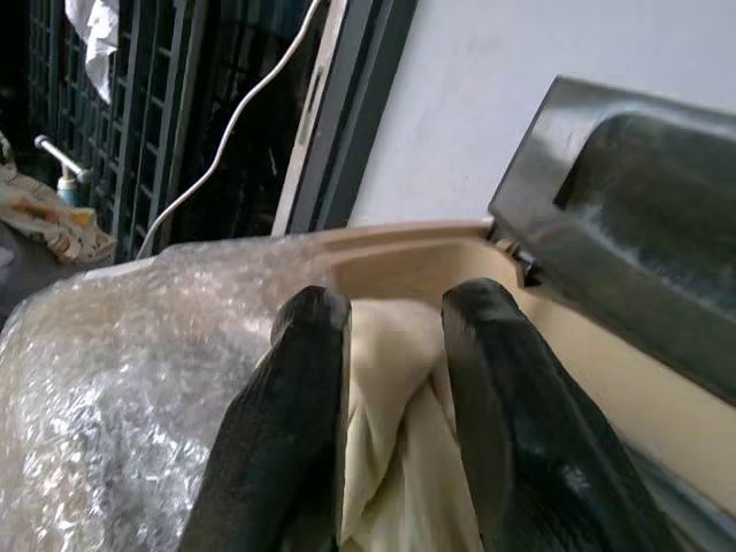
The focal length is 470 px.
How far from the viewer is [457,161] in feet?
2.043

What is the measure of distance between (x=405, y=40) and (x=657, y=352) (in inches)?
20.90

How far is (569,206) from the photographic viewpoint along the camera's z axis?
1.197 ft

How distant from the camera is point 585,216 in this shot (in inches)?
14.12

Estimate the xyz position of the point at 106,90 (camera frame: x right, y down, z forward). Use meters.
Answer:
(-0.753, -0.509, 1.352)

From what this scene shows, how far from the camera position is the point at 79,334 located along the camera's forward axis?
0.192 metres

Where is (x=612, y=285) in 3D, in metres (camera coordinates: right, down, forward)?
(0.177, 0.012, 0.347)

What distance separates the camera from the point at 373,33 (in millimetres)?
672

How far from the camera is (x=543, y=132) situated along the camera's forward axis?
368 millimetres

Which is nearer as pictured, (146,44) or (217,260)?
(217,260)

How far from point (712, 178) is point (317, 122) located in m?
0.550

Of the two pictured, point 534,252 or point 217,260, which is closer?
point 217,260

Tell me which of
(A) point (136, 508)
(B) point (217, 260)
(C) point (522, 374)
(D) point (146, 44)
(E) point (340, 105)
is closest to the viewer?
(C) point (522, 374)

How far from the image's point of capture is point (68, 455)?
0.151 meters

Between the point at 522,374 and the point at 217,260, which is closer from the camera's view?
the point at 522,374

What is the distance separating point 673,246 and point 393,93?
0.470m

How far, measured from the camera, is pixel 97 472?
0.144 meters

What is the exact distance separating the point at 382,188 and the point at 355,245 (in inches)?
16.94

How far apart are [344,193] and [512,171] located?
15.84 inches

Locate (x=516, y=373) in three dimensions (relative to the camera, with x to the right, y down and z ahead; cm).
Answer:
(2.0, 1.4, 6.5)

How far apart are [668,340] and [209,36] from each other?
3.693 feet

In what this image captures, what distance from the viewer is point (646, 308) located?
1.089ft

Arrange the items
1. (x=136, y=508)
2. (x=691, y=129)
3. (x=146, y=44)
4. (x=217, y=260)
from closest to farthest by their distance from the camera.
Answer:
(x=136, y=508) < (x=217, y=260) < (x=691, y=129) < (x=146, y=44)
